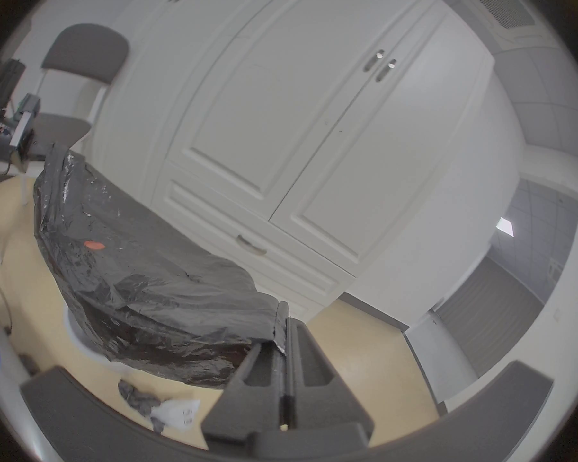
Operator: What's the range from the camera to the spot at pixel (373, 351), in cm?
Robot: 100.1 cm
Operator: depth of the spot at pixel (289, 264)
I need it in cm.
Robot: 57.1 cm
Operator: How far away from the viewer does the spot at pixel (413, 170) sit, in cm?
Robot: 44.7 cm
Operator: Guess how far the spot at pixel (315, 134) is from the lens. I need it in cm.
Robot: 42.2 cm
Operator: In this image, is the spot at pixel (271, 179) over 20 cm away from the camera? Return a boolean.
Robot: True
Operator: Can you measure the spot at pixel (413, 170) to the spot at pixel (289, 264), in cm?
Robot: 51.9 cm
